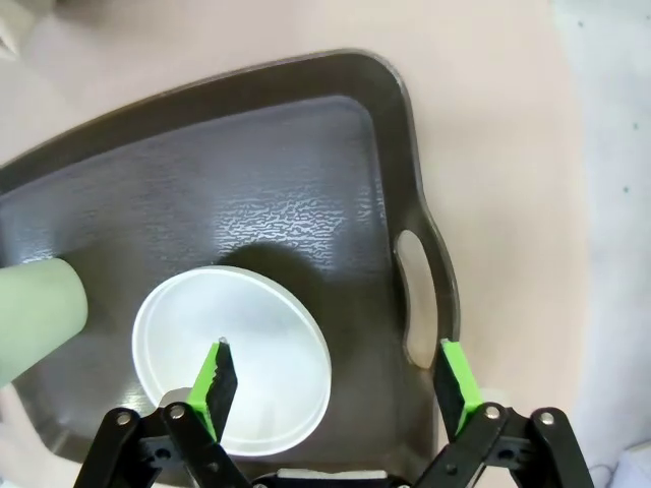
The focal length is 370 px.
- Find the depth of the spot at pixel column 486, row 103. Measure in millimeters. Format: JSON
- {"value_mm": 197}
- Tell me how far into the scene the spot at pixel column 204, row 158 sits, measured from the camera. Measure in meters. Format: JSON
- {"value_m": 0.218}
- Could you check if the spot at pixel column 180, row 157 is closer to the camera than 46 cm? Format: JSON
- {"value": true}
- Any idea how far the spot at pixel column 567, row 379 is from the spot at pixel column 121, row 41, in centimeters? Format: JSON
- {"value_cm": 41.5}
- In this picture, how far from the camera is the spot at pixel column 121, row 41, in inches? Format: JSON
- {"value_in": 8.3}
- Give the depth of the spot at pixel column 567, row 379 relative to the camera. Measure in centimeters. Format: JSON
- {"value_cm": 22.6}
